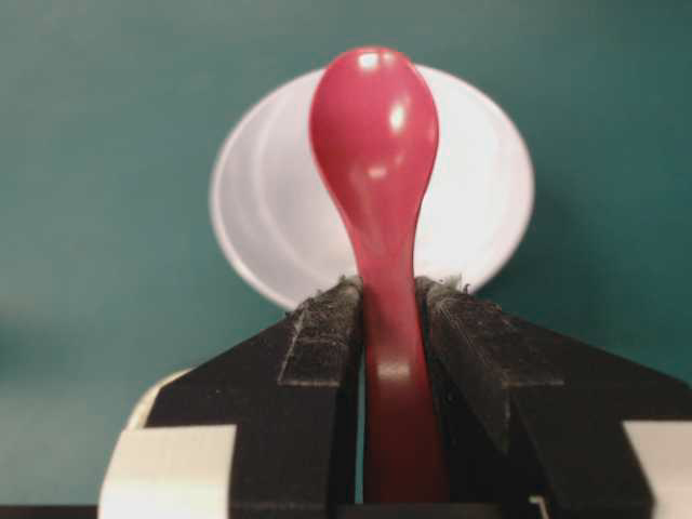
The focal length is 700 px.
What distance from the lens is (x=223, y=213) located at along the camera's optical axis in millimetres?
334

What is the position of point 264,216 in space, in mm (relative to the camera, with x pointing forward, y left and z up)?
(363, 40, 27)

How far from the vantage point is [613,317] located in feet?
1.19

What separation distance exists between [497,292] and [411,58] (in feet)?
0.57

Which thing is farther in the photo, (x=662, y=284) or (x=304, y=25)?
(x=304, y=25)

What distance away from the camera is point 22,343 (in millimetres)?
379

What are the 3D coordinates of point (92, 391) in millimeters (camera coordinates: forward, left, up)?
(364, 129, -63)

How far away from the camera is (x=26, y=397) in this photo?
0.36 meters

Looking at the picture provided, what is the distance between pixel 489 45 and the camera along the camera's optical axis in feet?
1.49

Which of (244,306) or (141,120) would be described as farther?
(141,120)

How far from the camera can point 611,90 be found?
1.411 ft

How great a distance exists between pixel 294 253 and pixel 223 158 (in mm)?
60

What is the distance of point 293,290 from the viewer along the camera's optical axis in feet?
1.05

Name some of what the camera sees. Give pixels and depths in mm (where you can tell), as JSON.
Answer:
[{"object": "spoon", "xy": [376, 129]}, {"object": "bowl", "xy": [269, 204], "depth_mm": 369}]

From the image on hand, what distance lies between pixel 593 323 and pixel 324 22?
10.43 inches

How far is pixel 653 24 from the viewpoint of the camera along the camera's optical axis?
452 millimetres

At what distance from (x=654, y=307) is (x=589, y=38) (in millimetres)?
191

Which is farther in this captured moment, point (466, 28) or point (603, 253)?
point (466, 28)
